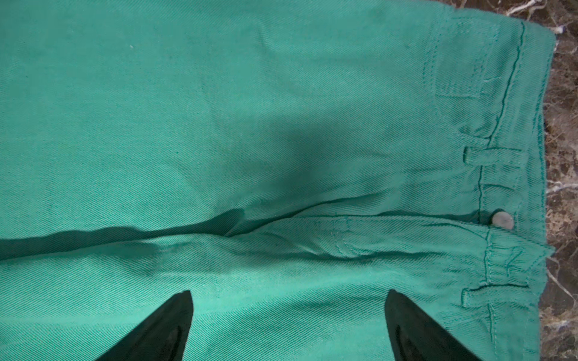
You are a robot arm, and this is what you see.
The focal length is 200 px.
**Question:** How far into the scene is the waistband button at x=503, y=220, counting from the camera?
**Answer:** approximately 17.4 centimeters

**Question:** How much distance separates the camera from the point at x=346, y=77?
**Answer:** approximately 17.6 centimeters

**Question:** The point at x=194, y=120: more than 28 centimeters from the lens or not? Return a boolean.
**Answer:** false

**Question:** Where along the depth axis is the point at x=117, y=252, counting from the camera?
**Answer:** approximately 15.0 centimeters

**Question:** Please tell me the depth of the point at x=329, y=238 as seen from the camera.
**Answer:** approximately 17.0 centimeters

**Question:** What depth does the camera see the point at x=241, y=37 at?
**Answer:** approximately 17.5 centimeters

